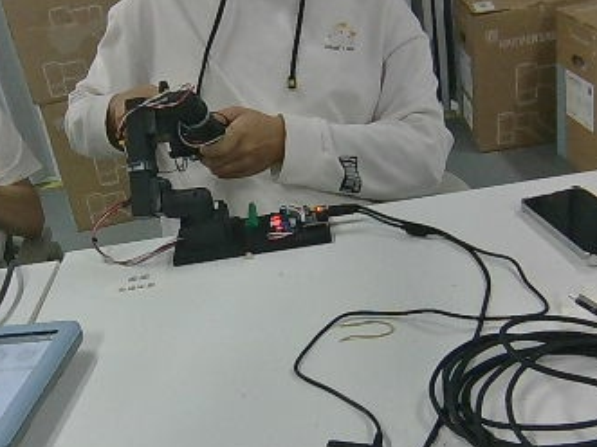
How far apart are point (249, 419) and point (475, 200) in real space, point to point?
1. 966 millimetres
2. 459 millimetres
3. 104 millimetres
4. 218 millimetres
2

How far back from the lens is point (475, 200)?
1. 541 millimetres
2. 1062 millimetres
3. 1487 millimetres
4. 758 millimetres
2

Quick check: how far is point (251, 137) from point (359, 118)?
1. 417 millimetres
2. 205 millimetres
2

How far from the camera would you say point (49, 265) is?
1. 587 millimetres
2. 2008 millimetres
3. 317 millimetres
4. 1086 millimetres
4

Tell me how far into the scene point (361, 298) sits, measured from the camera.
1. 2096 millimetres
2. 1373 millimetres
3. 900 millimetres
3

